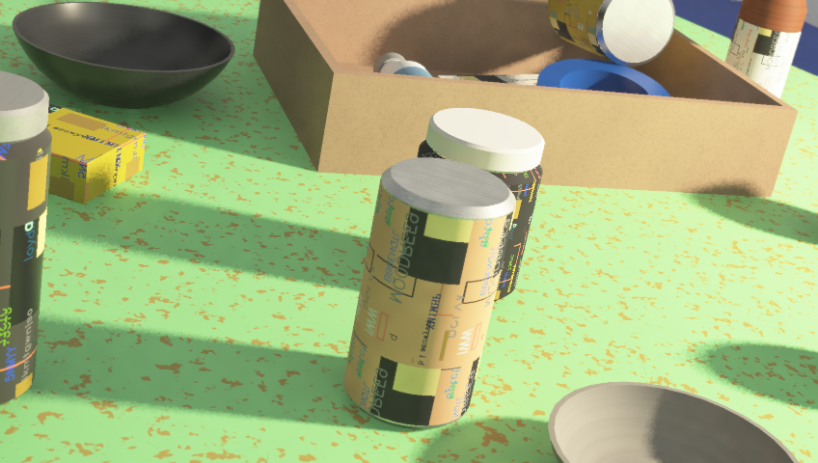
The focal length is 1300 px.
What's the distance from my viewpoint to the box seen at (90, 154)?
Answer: 81.2 centimeters.
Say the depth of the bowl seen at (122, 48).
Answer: 105.2 centimeters.
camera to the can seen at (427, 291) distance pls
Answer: 60.9 centimeters.
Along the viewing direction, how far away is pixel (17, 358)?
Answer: 58.9 centimeters.
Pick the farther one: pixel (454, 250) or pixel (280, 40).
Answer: Pixel (280, 40).
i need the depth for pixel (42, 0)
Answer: 118.5 centimeters.
